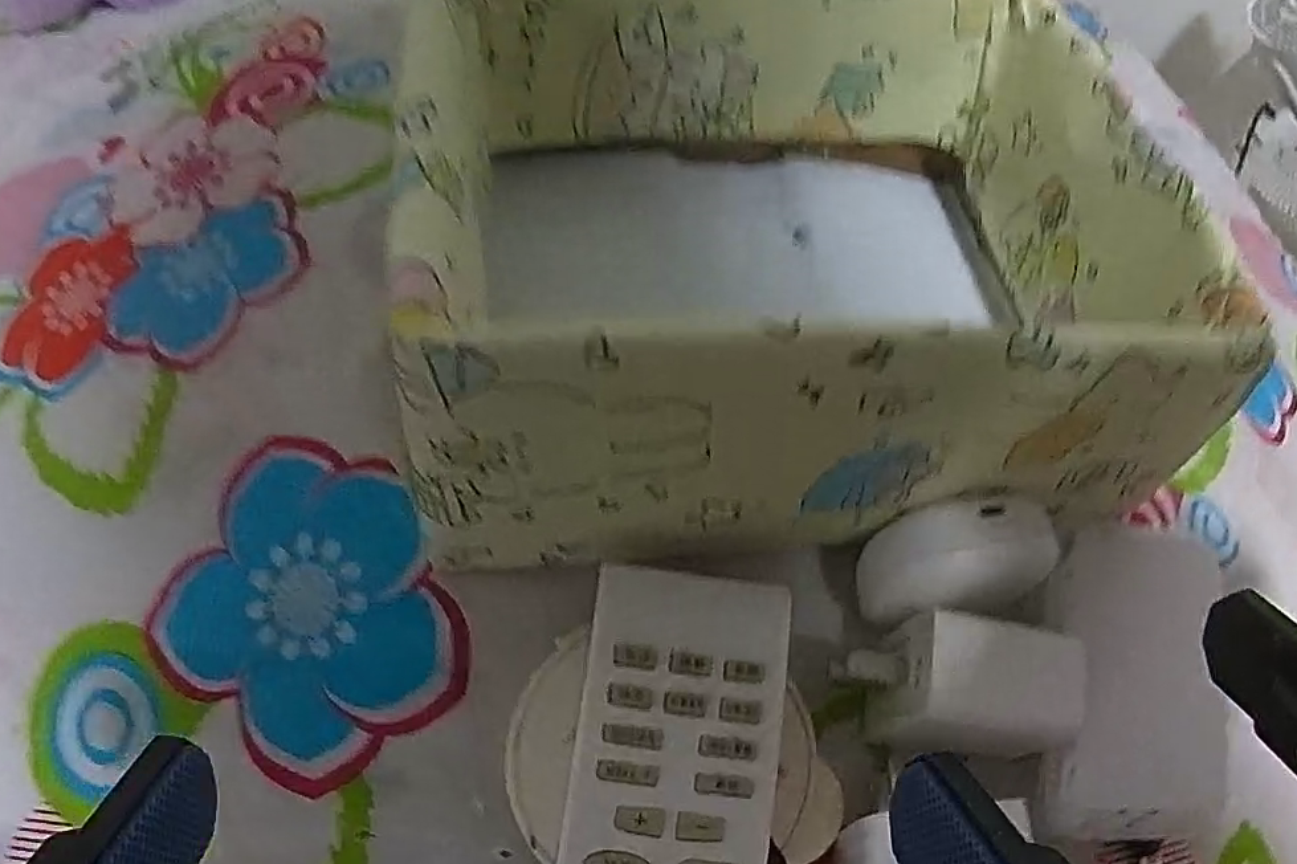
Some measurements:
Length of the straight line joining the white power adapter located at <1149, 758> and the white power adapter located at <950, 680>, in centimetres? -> I get 6.6 centimeters.
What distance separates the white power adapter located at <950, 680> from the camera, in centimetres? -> The camera is 16.0 centimeters from the white power adapter located at <950, 680>.
